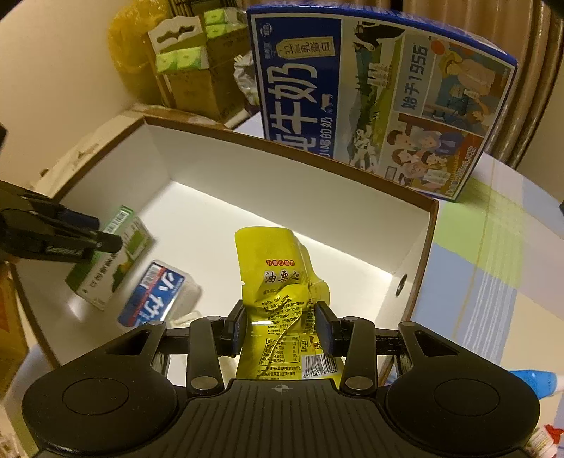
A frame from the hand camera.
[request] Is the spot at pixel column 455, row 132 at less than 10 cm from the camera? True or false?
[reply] False
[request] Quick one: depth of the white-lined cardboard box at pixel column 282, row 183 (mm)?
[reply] I'd say 248 mm.
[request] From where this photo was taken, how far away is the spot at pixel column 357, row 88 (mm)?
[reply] 234 mm, roughly.
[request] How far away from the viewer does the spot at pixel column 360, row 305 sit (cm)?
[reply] Its depth is about 25.1 cm.
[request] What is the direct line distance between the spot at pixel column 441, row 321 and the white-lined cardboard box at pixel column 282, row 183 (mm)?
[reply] Approximately 218 mm.
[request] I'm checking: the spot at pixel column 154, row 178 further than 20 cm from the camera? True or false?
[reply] True
